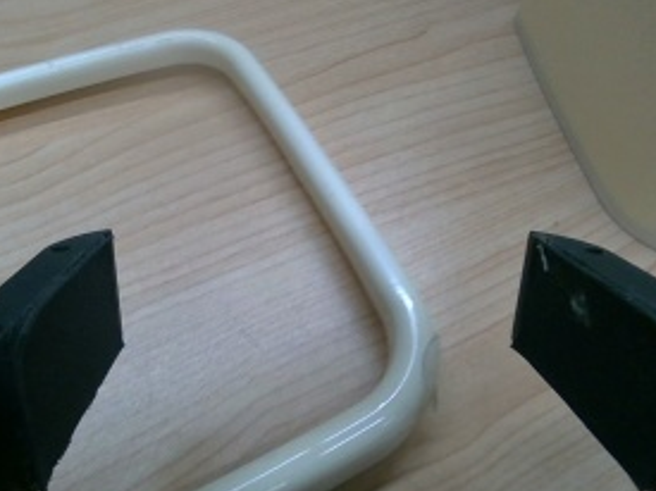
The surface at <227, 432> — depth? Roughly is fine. approx. 0.12 meters
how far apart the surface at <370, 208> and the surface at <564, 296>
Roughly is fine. approx. 0.08 meters
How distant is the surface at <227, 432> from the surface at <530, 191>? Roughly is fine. approx. 0.12 meters
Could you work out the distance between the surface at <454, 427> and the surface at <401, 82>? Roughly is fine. approx. 0.13 meters
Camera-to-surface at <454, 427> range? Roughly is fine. approx. 0.13 meters
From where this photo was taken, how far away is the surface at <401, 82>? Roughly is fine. approx. 0.20 meters
